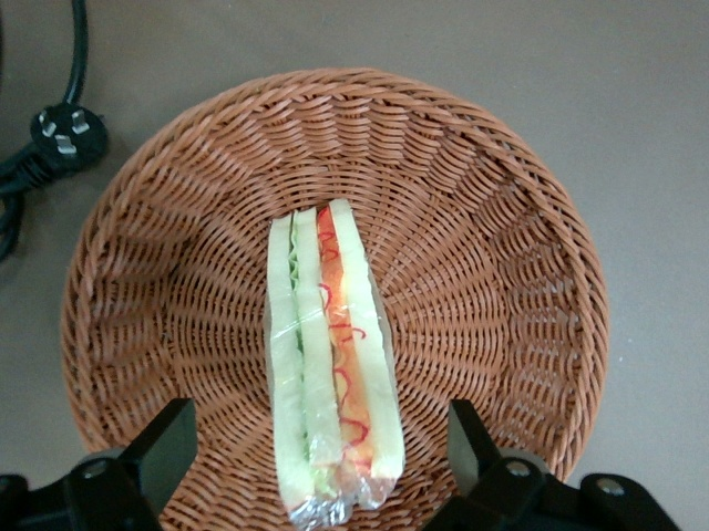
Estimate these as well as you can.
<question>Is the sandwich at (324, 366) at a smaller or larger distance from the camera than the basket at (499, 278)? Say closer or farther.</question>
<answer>closer</answer>
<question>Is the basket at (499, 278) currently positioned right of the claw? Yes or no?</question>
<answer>yes</answer>
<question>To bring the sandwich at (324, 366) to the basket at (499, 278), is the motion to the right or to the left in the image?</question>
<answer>right</answer>
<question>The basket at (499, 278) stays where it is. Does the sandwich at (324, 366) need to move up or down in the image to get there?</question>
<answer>up</answer>
